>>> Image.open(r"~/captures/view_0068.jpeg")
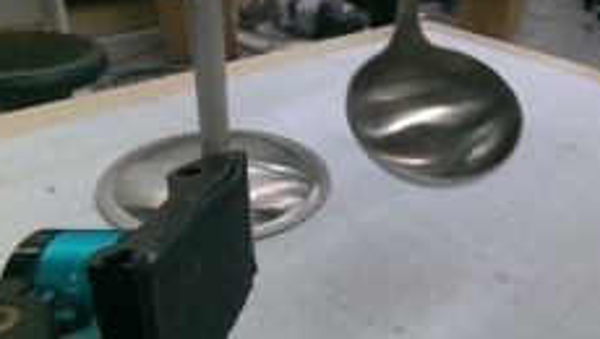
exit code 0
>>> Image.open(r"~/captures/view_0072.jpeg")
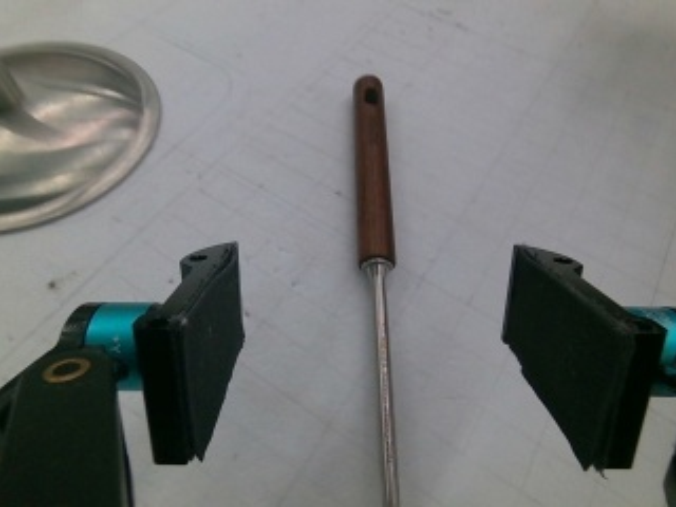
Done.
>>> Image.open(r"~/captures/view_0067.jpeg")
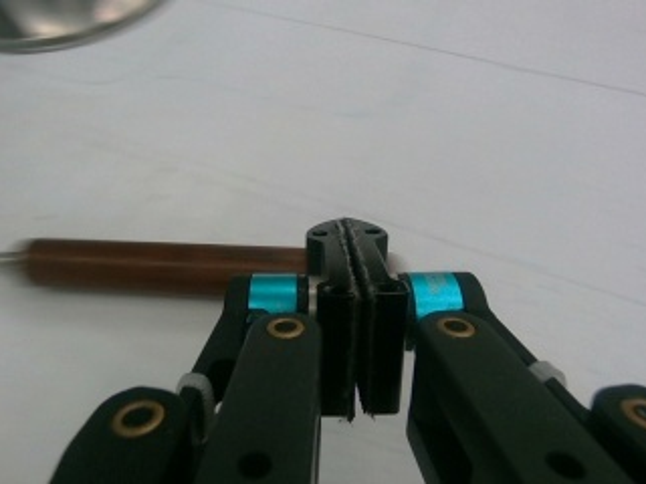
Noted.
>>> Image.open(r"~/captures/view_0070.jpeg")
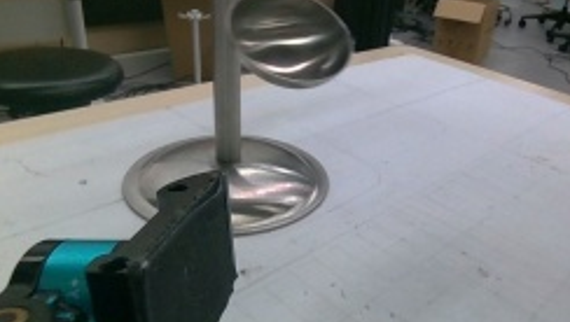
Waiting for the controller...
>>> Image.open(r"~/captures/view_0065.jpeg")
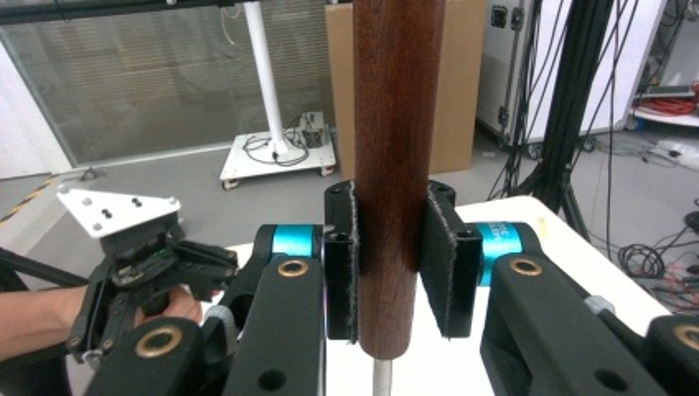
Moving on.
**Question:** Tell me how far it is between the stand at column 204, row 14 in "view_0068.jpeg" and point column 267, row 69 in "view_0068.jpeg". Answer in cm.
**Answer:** 25.9 centimeters

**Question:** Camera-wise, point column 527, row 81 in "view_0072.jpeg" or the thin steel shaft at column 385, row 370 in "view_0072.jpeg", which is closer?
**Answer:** the thin steel shaft at column 385, row 370 in "view_0072.jpeg"

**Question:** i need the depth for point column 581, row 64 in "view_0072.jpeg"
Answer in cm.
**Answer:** 30.9 centimeters

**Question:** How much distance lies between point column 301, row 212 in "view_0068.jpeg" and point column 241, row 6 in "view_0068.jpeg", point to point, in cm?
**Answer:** 265.8 centimeters

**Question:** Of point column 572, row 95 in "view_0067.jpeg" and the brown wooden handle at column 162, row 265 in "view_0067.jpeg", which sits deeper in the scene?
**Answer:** point column 572, row 95 in "view_0067.jpeg"

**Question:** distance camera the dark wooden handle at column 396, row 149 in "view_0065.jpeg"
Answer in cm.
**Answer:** 8.4 centimeters

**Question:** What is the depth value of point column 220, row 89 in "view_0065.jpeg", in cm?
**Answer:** 262.0 centimeters

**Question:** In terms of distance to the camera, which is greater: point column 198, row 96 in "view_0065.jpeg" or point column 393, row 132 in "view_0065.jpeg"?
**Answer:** point column 198, row 96 in "view_0065.jpeg"

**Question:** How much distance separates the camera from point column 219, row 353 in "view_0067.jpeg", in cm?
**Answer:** 7.3 centimeters

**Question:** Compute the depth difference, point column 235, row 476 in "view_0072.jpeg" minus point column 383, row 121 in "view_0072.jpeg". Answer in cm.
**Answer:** -8.2 centimeters

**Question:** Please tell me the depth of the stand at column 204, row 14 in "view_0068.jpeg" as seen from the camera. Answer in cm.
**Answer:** 33.4 centimeters

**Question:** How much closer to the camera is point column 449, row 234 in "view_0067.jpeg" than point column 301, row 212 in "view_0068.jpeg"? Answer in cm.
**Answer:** 19.3 centimeters

